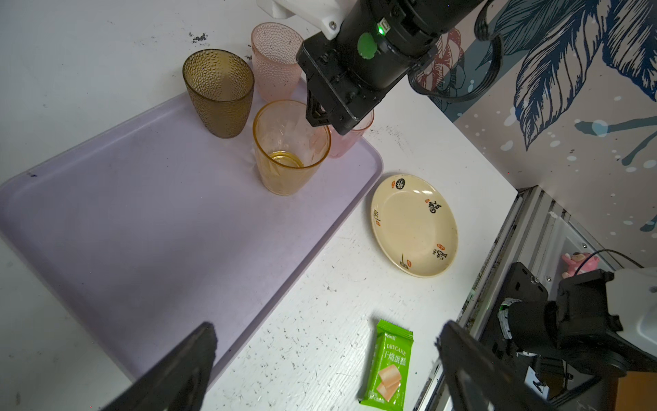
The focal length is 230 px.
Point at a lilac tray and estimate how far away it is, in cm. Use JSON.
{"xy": [147, 224], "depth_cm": 25.4}
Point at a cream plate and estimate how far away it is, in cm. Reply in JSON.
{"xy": [414, 224], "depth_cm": 36.4}
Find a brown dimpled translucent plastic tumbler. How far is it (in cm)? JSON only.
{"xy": [217, 76], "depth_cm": 29.5}
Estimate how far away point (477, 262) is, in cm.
38.1
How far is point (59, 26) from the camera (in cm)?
30.7
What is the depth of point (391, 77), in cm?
17.0
